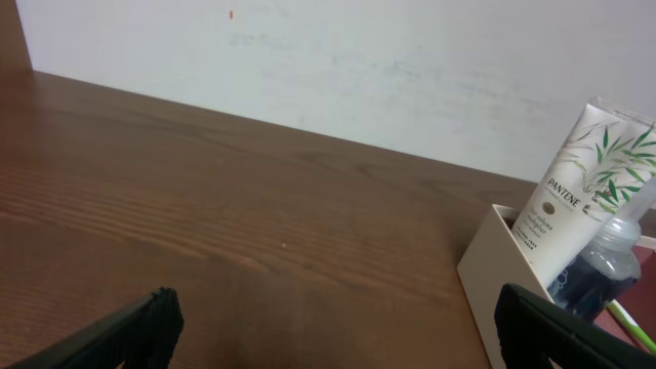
Q: The gripper needs to line up with the pale tube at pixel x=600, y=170; what side-to-side move does that take? Give it in millimetres.
A: right by 195 millimetres
Q: how far in front of the tool tip is the pale tube, along the approach
Give it in millimetres.
A: 148 millimetres
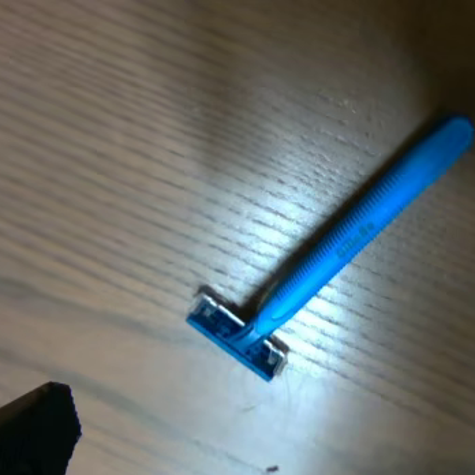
Q: The gripper needs to line up with the blue razor; what side-to-side move does that take? Give it in millimetres.
A: left by 10 millimetres
Q: how far in front of the tool tip is the blue razor, along the approach
Give it in millimetres.
A: 56 millimetres
